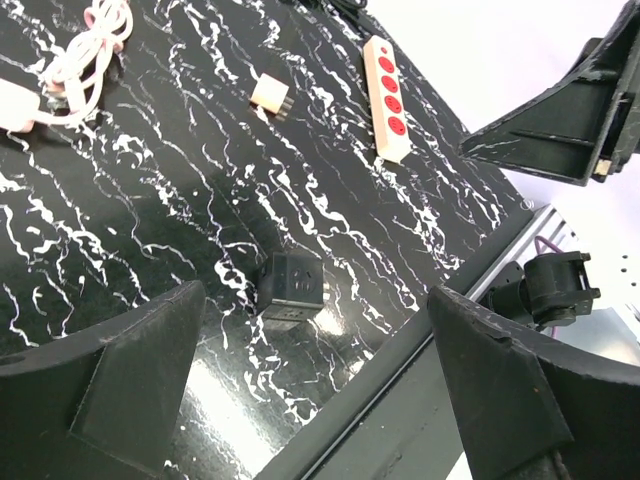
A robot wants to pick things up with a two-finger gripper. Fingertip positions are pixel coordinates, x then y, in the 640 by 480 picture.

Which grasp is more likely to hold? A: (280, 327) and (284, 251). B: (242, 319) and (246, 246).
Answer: A

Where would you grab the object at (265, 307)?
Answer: [[282, 251], [284, 327]]

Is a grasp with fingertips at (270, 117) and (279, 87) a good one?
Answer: Yes

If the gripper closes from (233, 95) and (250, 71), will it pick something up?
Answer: No

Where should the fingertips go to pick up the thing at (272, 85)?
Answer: [[248, 87], [287, 108]]

